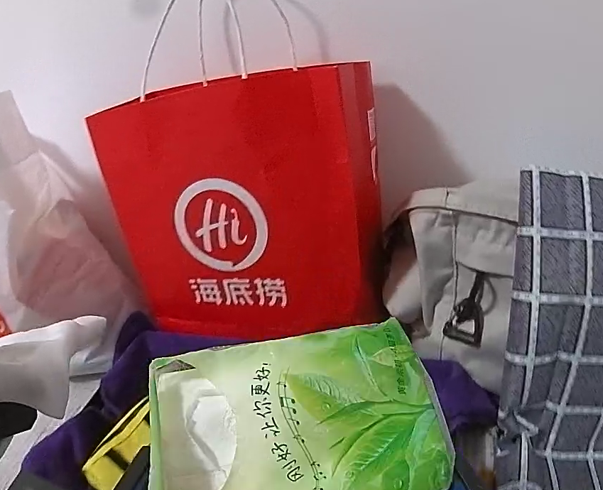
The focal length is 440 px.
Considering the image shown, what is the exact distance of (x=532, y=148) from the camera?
38.7 centimetres

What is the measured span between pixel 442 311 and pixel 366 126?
16.9 centimetres

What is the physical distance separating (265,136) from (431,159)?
0.603 ft

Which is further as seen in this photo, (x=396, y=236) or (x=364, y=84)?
(x=396, y=236)

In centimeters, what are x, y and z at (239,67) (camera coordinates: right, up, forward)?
(-6.2, 18.6, 42.6)

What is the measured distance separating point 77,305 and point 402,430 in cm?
40.4

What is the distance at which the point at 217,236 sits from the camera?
0.371 m

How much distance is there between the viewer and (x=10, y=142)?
13.29 inches

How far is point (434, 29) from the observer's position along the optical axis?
365mm

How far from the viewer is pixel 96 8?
0.420 m

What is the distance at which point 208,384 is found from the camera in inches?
4.12

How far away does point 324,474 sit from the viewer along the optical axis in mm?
89

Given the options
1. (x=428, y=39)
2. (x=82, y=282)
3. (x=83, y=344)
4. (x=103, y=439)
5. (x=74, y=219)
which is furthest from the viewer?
(x=74, y=219)

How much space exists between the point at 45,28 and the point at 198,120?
0.328 meters

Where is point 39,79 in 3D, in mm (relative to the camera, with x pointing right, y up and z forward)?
(-337, 239, 476)

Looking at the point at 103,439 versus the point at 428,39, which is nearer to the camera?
the point at 103,439

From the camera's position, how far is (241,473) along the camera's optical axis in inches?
3.52

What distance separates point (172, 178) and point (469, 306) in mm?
267

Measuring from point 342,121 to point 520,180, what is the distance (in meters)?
0.129

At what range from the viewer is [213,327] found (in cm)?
42.3

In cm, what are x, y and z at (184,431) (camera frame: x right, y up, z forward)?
(-2.9, -4.4, 9.6)

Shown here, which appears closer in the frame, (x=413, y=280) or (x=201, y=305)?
(x=413, y=280)

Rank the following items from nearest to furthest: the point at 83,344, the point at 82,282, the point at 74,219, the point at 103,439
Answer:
the point at 83,344
the point at 103,439
the point at 82,282
the point at 74,219
